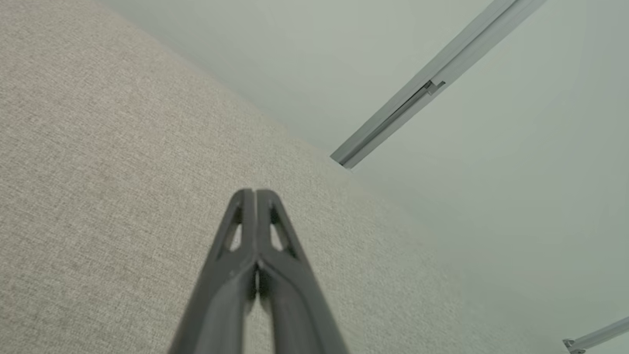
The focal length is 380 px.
How much distance separates the camera from the spot at column 509, row 80?

0.786 m

What depth would a depth sensor at the camera report for the spot at column 572, row 75?

0.783 m

Camera distance of the spot at column 200, row 39?

0.695 m

Okay, the spot at column 341, row 264 versus the spot at column 522, row 333: which one's closer to the camera?

the spot at column 341, row 264

Nearer to camera: the spot at column 383, row 345, or the spot at column 564, row 66?

the spot at column 383, row 345

